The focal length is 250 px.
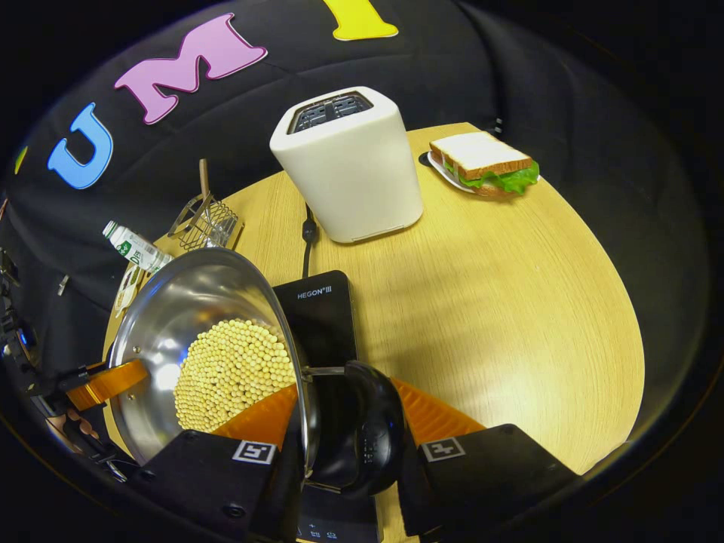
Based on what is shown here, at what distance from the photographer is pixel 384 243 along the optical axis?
28.7cm

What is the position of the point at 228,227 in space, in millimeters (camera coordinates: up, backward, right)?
(92, -384, -238)

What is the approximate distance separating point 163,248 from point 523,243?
0.81 meters

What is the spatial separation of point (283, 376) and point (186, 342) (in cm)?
14.5

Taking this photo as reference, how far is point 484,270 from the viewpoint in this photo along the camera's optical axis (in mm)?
228

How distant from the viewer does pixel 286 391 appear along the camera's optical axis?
0.12 metres

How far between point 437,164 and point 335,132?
0.21m

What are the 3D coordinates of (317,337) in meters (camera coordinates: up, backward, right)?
(-0.061, -0.190, -0.036)

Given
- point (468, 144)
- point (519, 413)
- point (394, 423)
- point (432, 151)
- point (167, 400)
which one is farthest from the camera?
point (432, 151)

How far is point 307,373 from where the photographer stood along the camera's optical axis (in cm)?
10.5

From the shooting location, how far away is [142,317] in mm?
181

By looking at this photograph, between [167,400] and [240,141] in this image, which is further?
[240,141]

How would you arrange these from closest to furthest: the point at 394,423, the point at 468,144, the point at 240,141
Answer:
1. the point at 394,423
2. the point at 468,144
3. the point at 240,141

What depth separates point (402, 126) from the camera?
0.574 ft

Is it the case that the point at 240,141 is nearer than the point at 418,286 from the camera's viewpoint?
No

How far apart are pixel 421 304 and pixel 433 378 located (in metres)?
0.08

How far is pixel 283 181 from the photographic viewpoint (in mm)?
471

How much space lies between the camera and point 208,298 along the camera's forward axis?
20.1cm

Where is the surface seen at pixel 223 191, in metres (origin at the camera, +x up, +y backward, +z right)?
(0.285, -0.621, -0.419)

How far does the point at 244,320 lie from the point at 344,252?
0.15m

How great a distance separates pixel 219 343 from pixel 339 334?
0.12 meters

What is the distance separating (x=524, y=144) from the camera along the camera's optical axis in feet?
1.88

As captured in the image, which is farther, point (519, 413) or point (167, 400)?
point (167, 400)
